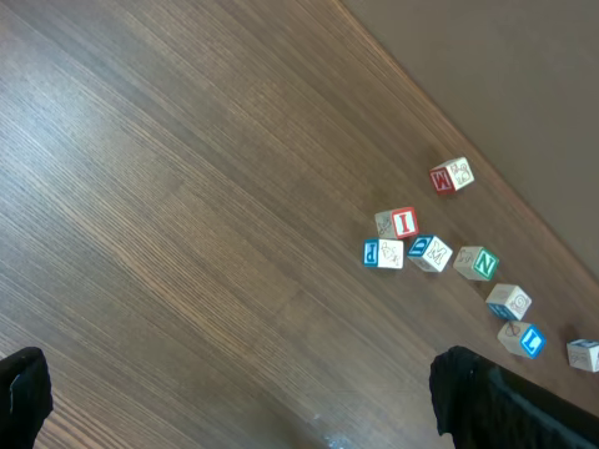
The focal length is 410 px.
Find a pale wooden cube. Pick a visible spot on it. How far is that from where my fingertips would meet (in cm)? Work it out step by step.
Where the fingertips would meet: at (244, 369), depth ≈ 9.5 cm
Pale wooden cube: at (589, 356), depth ≈ 49.7 cm
Forward = object depth - fingertip depth = 49.7 - 9.5 = 40.2 cm
Right of the fingertips ≈ 42.3 cm
Down from the fingertips ≈ 12.8 cm
Distance = √(forward² + right² + down²) = √(40.2² + 42.3² + 12.8²) = 59.7 cm
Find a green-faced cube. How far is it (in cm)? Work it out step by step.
Location: (476, 263)
Opposite edges: (469, 278), (483, 247)
Size in the image = √((483 - 469)² + (278 - 247)²) = 34 px
True size ≈ 4.0 cm
Depth = focal length · true size / size in the image = 410 · 4.0 / 34 = 48.2 cm
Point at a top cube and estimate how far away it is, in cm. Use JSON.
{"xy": [451, 175], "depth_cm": 45.9}
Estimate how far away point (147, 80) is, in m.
0.41
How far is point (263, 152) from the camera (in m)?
0.43
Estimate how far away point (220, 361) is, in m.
0.40
